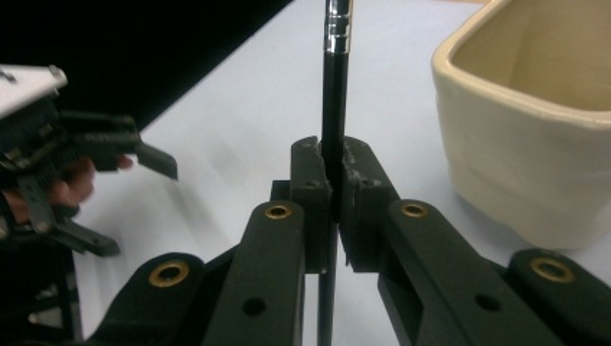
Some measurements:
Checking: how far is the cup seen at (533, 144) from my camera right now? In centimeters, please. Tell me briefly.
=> Roughly 11.3cm.
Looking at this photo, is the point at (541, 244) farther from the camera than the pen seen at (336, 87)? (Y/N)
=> Y.
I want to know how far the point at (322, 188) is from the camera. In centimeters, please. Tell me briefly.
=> Approximately 8.2cm.
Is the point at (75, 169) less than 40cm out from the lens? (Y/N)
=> Y.
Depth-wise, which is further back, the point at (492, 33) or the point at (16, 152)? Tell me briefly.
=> The point at (16, 152).
